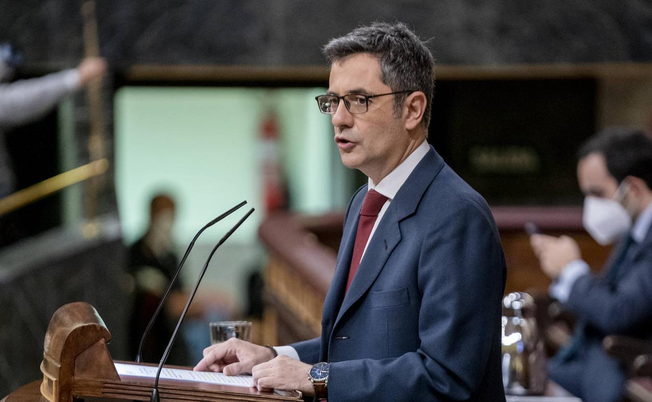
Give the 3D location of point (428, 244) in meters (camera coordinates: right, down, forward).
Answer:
(0.18, 0.08, 3.07)

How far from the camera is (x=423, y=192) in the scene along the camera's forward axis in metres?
3.27

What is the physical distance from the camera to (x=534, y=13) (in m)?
8.75

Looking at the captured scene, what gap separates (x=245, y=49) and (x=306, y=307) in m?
2.00

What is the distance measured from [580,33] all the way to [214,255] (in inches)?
271

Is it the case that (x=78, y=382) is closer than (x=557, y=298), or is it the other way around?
(x=78, y=382)

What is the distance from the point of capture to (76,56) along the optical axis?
29.0 ft

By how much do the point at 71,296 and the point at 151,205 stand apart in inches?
99.5

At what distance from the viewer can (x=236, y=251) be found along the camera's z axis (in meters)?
15.2

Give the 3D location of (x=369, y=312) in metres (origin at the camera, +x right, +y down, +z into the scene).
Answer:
(0.08, 0.21, 3.19)

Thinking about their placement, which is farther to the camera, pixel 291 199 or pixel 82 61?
pixel 291 199

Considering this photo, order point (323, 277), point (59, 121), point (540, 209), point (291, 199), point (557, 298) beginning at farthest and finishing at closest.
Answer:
1. point (291, 199)
2. point (540, 209)
3. point (59, 121)
4. point (557, 298)
5. point (323, 277)

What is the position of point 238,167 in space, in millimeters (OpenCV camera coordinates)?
(-772, -293, 15273)

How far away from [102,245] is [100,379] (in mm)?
6878

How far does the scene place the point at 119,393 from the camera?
9.62ft

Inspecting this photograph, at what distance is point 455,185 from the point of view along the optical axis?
10.6ft

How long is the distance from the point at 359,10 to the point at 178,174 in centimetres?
641

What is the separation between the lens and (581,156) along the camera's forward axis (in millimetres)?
7520

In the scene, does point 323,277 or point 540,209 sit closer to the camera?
point 323,277

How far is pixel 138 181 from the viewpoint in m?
14.7

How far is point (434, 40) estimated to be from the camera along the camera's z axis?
8.78 m

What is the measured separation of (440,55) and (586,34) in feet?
2.44

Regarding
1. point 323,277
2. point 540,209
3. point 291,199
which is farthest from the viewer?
point 291,199
